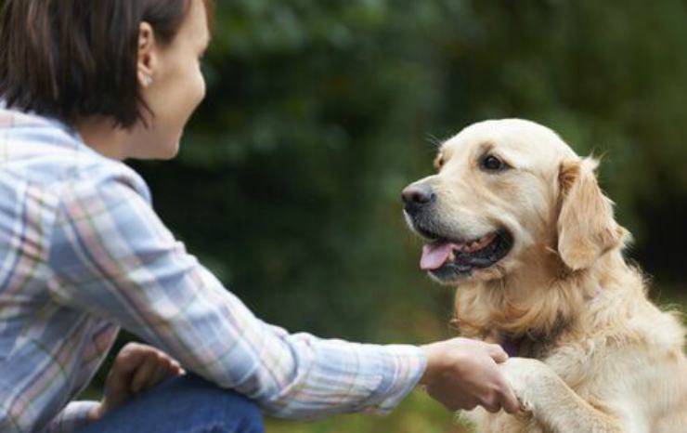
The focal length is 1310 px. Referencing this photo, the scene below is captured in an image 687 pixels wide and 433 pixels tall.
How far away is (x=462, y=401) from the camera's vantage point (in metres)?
3.00

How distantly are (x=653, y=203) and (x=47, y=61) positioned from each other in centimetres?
1217

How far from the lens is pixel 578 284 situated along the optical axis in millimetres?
3707

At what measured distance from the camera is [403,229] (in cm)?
1004

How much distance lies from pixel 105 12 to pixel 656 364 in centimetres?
190

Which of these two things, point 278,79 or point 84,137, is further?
point 278,79

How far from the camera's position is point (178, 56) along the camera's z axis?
8.99ft

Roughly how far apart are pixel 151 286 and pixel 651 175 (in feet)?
37.0

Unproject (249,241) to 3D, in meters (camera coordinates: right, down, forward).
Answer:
(-0.59, 0.15, 8.14)

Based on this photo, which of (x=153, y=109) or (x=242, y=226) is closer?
(x=153, y=109)

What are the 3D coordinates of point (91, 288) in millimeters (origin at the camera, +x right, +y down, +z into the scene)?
(-482, 138, 2496)

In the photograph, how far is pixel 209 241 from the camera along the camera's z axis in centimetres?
792

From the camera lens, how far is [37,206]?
242 cm

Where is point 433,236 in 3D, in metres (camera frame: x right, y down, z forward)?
(0.27, 0.06, 3.88)

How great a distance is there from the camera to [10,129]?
254 cm

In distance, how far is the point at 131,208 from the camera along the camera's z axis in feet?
8.11

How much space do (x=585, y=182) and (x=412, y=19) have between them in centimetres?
436

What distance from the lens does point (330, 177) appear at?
8344mm

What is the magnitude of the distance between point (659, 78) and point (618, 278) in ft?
29.2

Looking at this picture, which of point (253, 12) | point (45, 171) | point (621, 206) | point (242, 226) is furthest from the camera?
point (621, 206)

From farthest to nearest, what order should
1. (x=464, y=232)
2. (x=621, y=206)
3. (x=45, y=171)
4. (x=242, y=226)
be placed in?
1. (x=621, y=206)
2. (x=242, y=226)
3. (x=464, y=232)
4. (x=45, y=171)

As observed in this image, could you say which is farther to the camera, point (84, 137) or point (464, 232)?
point (464, 232)

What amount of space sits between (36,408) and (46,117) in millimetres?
596
